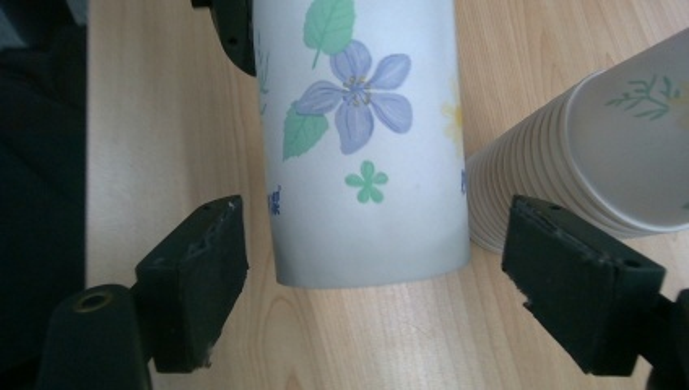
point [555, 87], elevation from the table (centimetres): 0.0
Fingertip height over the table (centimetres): 10.6
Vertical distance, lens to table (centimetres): 21.3
